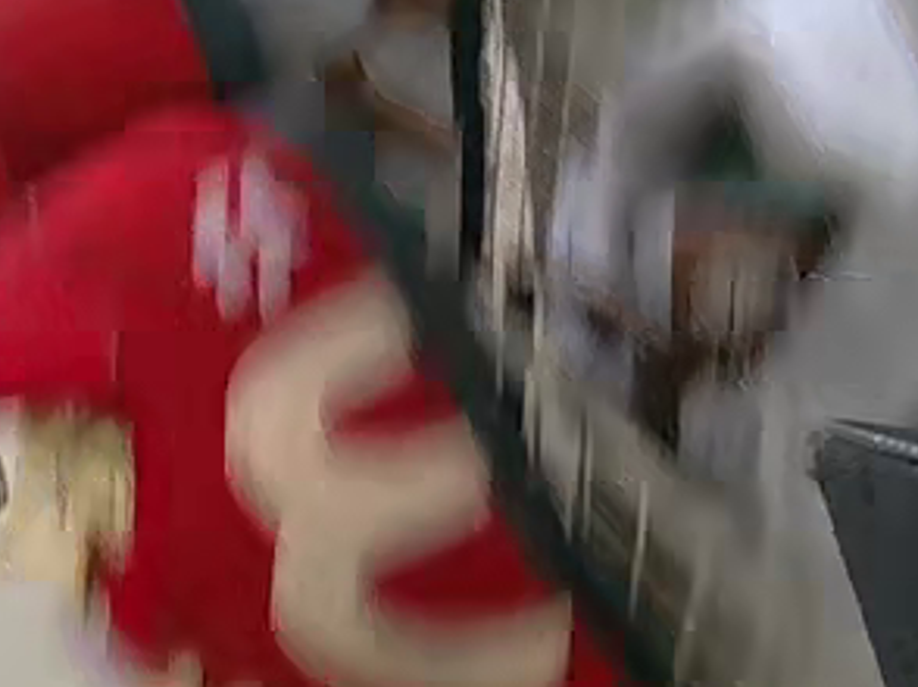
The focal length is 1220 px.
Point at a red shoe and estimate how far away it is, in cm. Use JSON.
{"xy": [188, 291], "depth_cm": 16.5}
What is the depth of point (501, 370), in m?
0.168
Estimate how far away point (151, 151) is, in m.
0.173
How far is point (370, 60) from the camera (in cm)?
24.0
